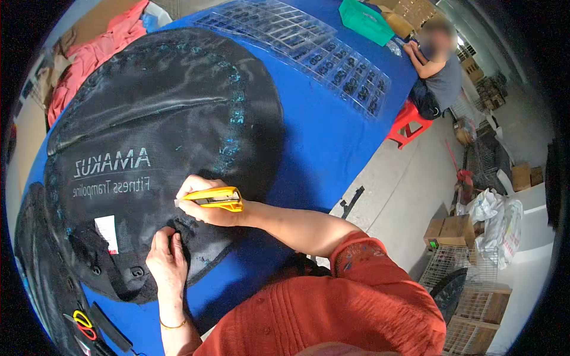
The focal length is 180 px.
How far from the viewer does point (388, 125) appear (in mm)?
550

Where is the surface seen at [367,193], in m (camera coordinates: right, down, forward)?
(0.664, 0.065, 1.313)

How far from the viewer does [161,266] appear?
0.808 ft

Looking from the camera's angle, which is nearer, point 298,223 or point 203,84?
point 298,223

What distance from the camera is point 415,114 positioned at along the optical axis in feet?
3.553

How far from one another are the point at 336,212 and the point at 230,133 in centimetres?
100.8

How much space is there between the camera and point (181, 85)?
1.284 feet

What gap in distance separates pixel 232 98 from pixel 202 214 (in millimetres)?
302

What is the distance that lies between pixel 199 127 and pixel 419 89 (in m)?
1.411

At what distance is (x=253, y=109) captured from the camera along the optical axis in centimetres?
42.0

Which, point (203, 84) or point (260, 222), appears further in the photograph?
point (203, 84)

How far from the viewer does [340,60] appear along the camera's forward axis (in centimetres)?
55.1

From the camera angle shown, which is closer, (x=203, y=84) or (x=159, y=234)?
(x=159, y=234)

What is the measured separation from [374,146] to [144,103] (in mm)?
697

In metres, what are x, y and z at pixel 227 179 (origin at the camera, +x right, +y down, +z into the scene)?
(-0.120, -0.013, 0.384)

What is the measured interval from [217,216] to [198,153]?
16.4 centimetres

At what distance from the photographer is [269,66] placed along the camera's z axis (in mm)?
470

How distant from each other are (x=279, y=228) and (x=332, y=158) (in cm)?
24.4

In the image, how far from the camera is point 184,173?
353mm

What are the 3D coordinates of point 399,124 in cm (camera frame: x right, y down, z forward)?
(104.7, -54.7, 131.9)

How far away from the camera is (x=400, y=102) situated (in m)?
0.609
